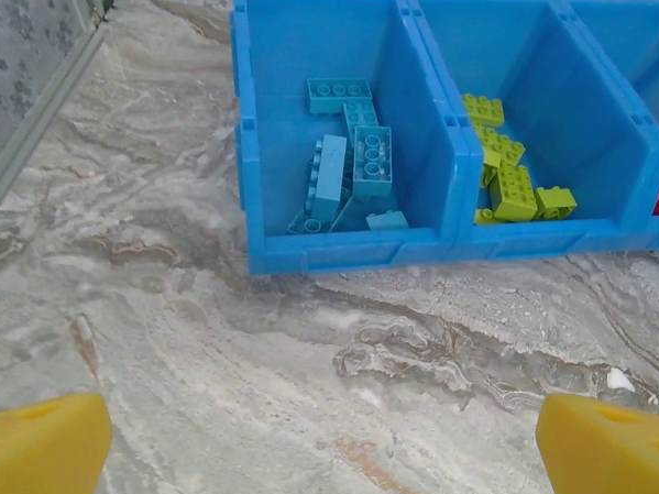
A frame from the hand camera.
Input: Give the distance from the end effector fingertips to the blue bricks located at x=372, y=165. Give it in m.
Output: 0.290 metres
Input: Where's the tray located at x=344, y=251 relative to the claw, left or right?
Output: right
Input: What's the camera depth reading for the tray located at x=344, y=251 (m)?
Output: 0.316 metres
